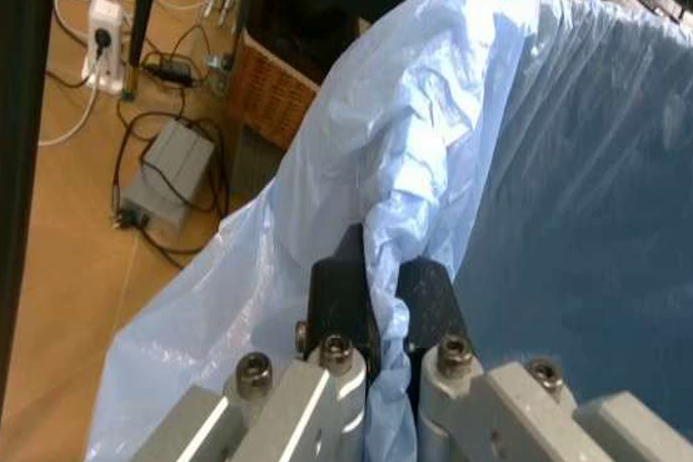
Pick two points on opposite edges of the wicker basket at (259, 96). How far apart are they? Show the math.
Physical size ~ 17.6 cm
Edges: (242, 122), (284, 62)
Size in pixels = sqrt((284 - 242)**2 + (122 - 62)**2) = 73 px
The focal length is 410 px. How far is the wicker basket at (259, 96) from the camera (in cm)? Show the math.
Distance = focal length * physical size / size in pixels = 410 * 17.6 / 73 = 98.8 cm
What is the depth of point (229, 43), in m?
1.41
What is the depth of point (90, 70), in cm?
104.4
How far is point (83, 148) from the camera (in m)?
0.96
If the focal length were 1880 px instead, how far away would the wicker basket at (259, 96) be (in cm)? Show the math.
Distance = focal length * physical size / size in pixels = 1880 * 17.6 / 73 = 453.3 cm
